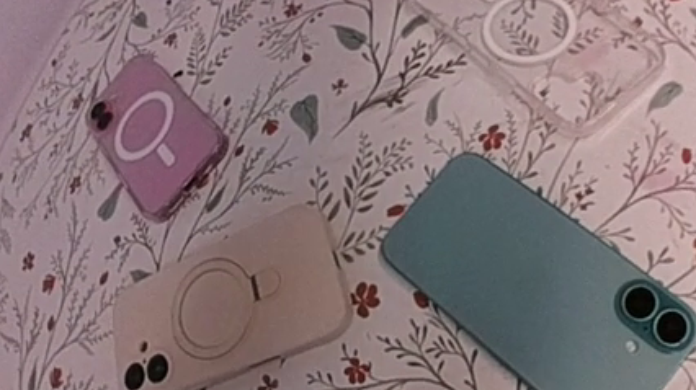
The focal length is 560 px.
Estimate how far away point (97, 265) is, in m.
0.355
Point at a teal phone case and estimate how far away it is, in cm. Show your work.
Pixel: (526, 279)
Edges: (491, 352), (591, 232)
Apparent size = sqrt((591 - 491)^2 + (352 - 232)^2) = 156 px
Actual size: about 7.0 cm
Distance = focal length * actual size / apparent size = 560 * 7.0 / 156 = 25.1 cm
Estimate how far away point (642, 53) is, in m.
0.263
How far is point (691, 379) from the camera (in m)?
0.206
